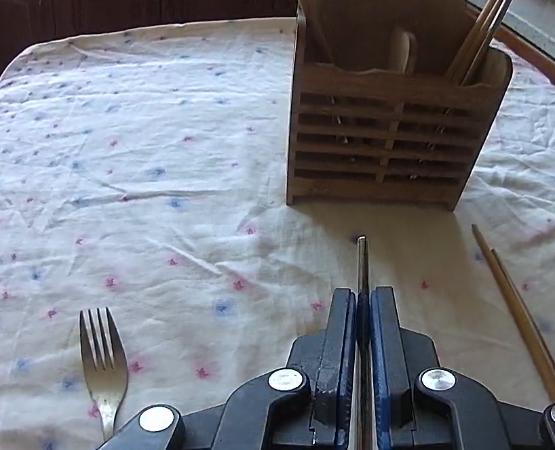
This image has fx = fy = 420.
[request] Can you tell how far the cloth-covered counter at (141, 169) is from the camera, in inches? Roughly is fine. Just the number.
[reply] 13
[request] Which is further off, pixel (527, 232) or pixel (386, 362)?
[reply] pixel (527, 232)
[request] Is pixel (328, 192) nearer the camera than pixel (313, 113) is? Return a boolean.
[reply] false
